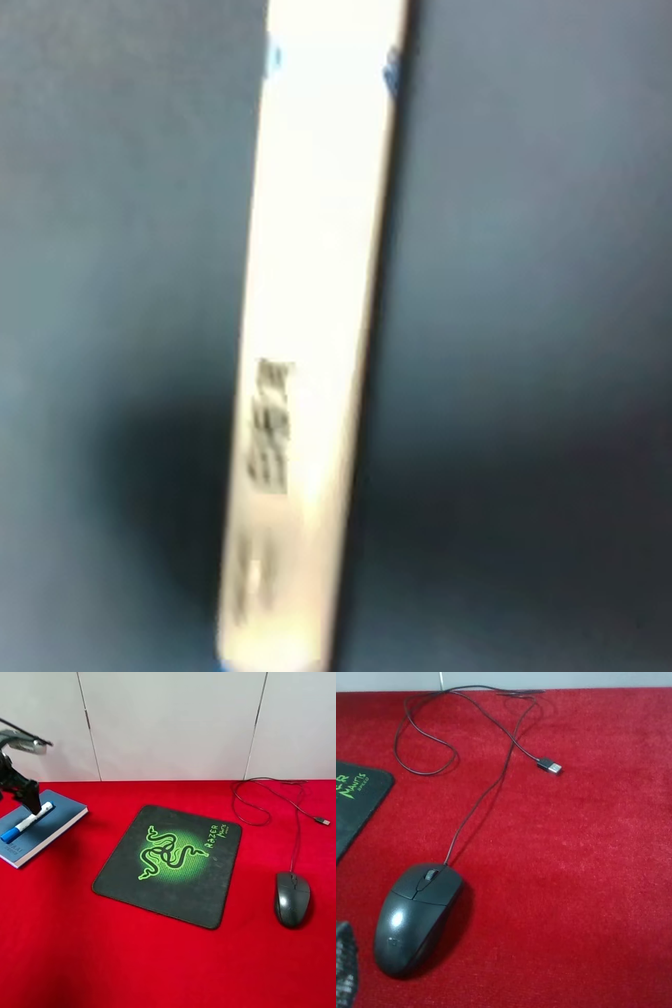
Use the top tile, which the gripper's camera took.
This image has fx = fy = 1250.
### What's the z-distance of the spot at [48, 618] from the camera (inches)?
7.3 inches

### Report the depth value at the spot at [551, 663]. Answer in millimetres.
182 millimetres

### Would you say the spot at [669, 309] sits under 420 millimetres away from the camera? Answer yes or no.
Yes

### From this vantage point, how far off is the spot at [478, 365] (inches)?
7.0 inches

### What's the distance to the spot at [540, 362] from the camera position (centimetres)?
17.8 centimetres

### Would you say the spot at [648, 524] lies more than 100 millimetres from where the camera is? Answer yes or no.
Yes

